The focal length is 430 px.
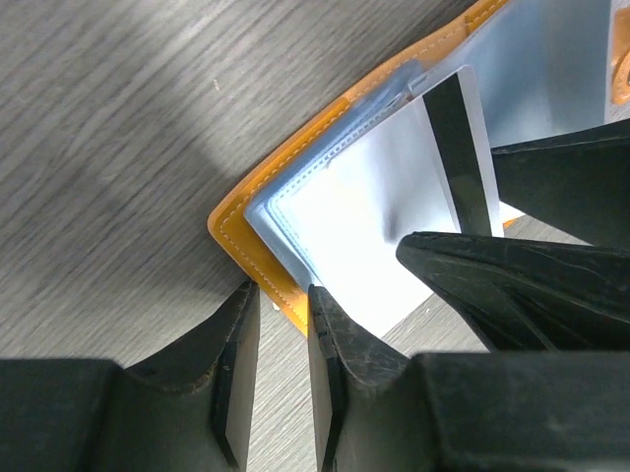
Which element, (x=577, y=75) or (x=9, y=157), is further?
(x=577, y=75)

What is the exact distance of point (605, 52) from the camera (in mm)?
138

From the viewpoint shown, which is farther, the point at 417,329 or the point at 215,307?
the point at 417,329

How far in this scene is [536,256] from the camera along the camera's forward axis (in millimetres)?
111

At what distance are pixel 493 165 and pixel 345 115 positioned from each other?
0.217 ft

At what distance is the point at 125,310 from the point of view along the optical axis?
0.414ft

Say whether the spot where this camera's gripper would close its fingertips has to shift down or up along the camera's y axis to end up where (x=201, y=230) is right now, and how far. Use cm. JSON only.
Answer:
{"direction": "up", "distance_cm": 2.0}

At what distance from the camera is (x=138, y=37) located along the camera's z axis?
9.4cm

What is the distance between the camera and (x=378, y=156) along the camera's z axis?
135mm

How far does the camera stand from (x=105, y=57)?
9.2 cm

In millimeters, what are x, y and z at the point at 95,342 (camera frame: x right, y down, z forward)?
(-67, 33, 126)

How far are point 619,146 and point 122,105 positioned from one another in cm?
13.8

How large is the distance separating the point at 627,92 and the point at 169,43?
155 millimetres

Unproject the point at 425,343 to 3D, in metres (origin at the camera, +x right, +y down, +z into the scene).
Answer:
(0.062, 0.061, 0.243)

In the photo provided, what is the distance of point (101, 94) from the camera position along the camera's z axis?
9.5 centimetres

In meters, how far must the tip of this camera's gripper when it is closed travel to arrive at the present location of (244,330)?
0.051

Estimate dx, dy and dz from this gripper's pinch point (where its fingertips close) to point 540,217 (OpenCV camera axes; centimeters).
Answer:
(9.8, -2.6, 1.7)

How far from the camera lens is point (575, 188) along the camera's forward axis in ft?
0.484

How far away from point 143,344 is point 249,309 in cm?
4.6

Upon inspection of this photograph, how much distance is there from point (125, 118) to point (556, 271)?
11.0 centimetres

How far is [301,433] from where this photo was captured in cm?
21.8

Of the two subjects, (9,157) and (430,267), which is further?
(430,267)

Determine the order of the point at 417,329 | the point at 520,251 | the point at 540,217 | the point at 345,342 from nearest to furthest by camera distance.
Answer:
the point at 345,342 → the point at 520,251 → the point at 540,217 → the point at 417,329

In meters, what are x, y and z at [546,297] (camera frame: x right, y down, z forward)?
(0.056, 0.015, 0.106)

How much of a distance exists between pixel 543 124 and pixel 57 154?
0.167 metres

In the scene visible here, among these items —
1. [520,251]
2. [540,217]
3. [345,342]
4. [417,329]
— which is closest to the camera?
[345,342]

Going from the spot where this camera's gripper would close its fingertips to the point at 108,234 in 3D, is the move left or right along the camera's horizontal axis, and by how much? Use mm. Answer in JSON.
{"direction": "left", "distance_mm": 43}
